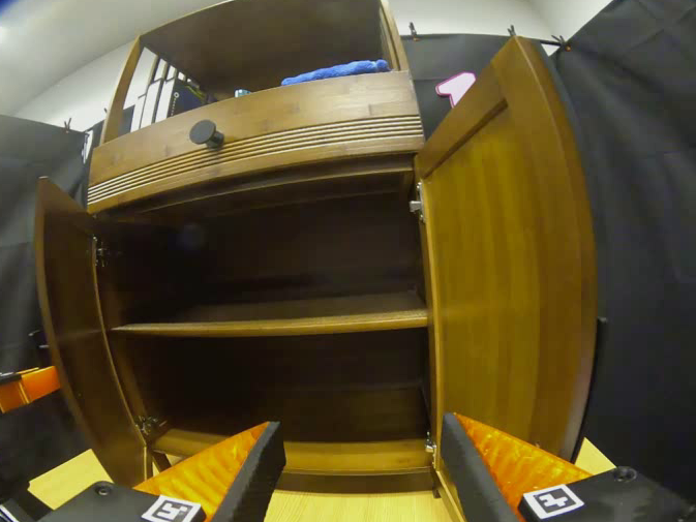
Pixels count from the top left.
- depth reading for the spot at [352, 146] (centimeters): 38.8
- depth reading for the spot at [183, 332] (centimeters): 47.5
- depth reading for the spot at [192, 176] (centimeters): 39.8
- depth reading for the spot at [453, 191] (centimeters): 28.6
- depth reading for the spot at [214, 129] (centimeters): 35.1
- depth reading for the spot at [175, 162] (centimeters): 39.7
